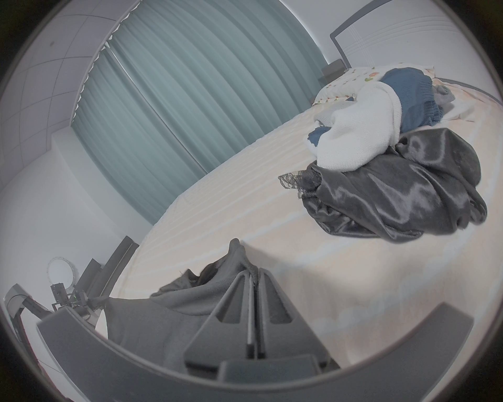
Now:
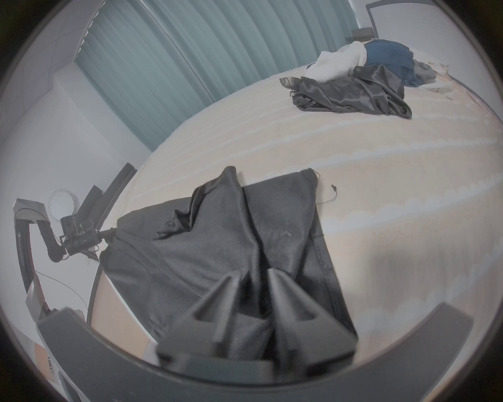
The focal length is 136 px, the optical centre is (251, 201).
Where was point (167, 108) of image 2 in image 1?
[161, 181]
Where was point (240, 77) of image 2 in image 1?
[228, 145]
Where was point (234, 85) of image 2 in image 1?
[223, 154]
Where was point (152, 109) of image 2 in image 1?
[147, 182]
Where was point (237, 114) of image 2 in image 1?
[226, 212]
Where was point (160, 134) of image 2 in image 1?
[157, 207]
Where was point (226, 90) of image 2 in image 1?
[216, 159]
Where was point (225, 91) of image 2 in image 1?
[215, 160]
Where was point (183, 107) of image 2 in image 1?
[176, 179]
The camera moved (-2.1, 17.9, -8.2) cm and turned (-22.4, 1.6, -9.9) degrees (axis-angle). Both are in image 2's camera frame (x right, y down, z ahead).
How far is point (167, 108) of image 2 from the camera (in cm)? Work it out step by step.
In image 1: (161, 181)
Lens distortion: too large to triangulate
Depth: about 143.3 cm
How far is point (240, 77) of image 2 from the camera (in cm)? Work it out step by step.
In image 1: (228, 145)
Lens distortion: too large to triangulate
Depth: about 111.9 cm
